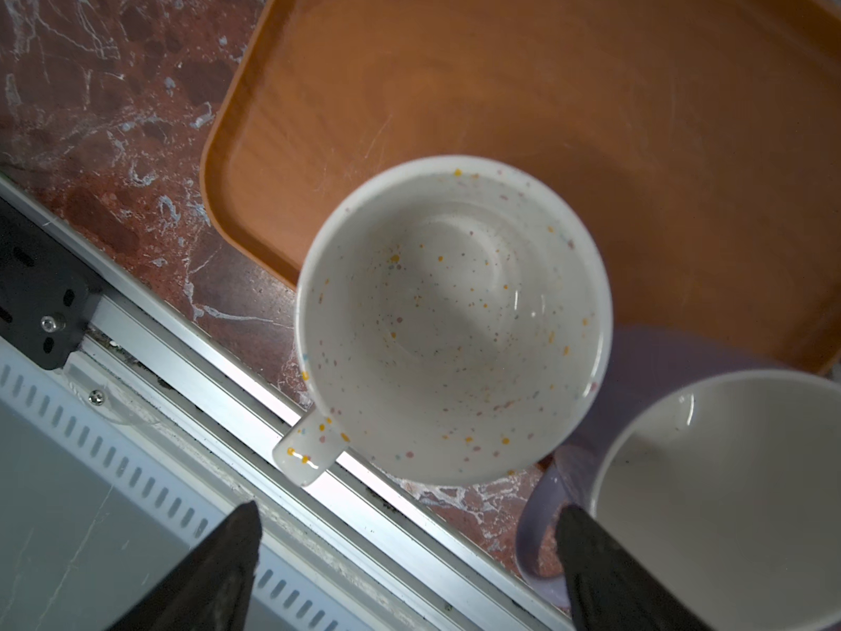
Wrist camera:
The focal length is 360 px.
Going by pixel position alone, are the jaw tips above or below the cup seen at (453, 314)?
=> Below
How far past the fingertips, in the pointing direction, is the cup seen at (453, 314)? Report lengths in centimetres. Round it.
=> 11cm
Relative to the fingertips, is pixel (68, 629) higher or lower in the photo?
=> Lower
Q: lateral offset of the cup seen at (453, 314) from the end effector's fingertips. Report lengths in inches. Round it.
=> Right by 1in
